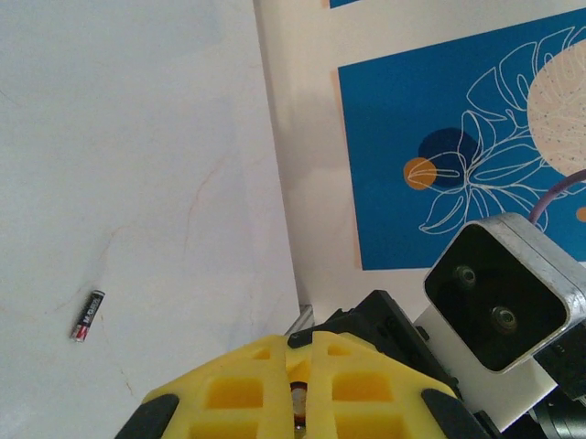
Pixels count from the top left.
The estimated depth of the surface at [226, 333] from the camera is 0.49 metres.
From the lens, the surface at [109, 230] is about 0.33 metres away.
Comparing the surface at [405, 77] with the surface at [231, 424], the object at greater depth is the surface at [405, 77].
